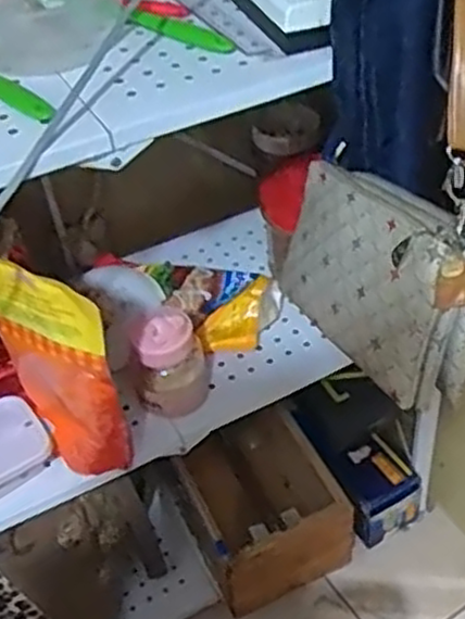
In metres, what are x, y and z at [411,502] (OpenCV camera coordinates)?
(0.252, 0.272, 1.081)

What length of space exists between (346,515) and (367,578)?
0.269m

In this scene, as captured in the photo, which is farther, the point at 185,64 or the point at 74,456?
the point at 74,456

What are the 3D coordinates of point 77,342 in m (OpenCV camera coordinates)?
(-0.133, 0.029, 0.680)

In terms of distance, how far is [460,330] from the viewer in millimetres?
565

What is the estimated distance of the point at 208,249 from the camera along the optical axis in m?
1.064

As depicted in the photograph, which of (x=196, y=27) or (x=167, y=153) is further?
(x=167, y=153)

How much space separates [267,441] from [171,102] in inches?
27.80

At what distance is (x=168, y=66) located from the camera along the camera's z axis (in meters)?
0.659

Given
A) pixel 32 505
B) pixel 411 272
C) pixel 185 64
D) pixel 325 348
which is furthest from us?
pixel 325 348

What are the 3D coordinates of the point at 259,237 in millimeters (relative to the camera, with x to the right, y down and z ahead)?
(37, -98, 1080)

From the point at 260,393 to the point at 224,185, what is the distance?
321mm

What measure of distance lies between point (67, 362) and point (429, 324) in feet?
1.051

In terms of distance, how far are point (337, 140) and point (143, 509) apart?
653mm

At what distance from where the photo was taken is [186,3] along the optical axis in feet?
2.417

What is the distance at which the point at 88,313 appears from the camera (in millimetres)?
650

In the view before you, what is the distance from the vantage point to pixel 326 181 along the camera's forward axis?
0.678 m

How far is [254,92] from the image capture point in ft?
2.044

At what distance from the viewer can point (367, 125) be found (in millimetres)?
681

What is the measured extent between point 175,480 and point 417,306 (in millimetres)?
724

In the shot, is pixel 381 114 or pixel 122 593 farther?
pixel 122 593

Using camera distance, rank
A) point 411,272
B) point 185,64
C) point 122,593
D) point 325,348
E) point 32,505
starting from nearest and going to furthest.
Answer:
1. point 411,272
2. point 185,64
3. point 32,505
4. point 325,348
5. point 122,593

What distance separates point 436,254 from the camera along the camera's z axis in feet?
1.760
